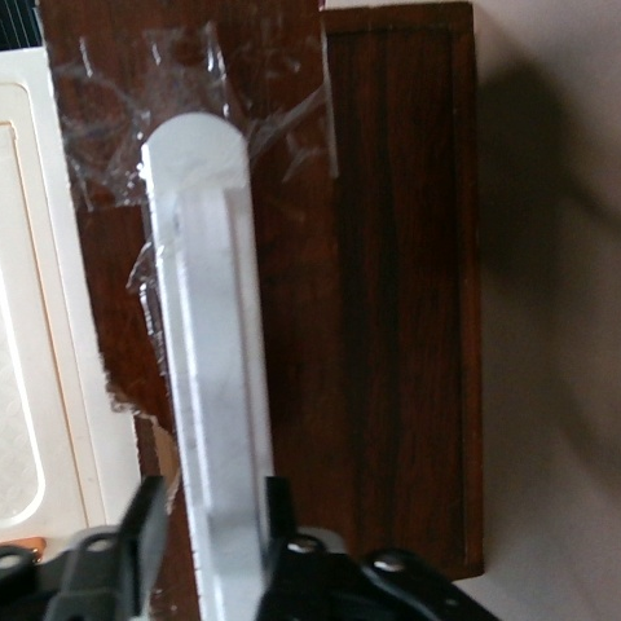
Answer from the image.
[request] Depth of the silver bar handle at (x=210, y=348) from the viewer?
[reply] It's roughly 131 millimetres from the lens.
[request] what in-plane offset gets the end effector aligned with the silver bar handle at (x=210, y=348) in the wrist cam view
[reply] Adjust 3 millimetres to the right and 49 millimetres up.
